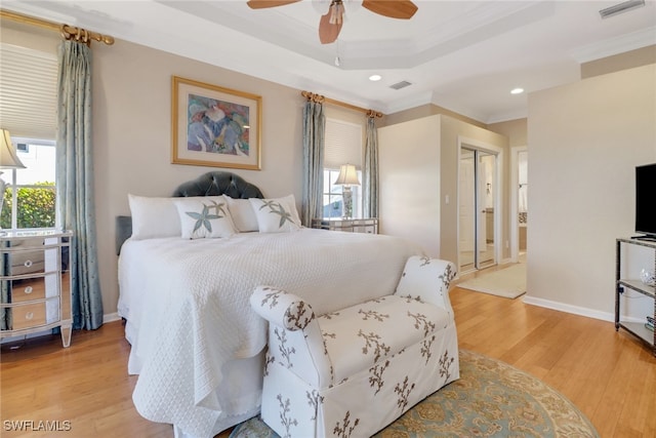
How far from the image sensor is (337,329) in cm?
150

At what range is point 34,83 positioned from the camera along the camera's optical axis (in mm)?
2463

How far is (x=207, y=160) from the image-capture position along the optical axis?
3320 mm

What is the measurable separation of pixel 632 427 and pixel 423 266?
123 centimetres

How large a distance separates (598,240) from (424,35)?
8.97 ft

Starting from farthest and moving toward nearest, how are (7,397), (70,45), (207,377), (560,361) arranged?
(70,45) → (560,361) → (7,397) → (207,377)

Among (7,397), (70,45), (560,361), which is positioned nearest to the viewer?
(7,397)

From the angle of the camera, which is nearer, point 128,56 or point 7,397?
point 7,397

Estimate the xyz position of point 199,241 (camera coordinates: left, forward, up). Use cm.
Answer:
(98, 231, -17)

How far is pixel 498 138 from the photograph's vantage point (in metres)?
5.21

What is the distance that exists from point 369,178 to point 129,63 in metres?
3.32

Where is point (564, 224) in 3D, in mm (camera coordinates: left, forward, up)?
(-2455, 3158, -53)

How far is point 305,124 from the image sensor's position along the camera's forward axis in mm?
4035

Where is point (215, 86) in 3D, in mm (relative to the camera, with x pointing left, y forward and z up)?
(1228, 3324, 1446)

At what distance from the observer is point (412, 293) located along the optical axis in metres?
2.00

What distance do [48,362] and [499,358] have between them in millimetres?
3135

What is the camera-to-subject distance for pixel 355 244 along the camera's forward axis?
2.10 metres

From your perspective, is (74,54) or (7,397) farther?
(74,54)

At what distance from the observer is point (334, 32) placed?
213 centimetres

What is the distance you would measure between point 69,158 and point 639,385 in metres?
4.32

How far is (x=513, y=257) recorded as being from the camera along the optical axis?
555 cm

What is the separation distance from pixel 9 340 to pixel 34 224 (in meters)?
0.93

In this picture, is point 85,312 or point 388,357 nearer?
point 388,357
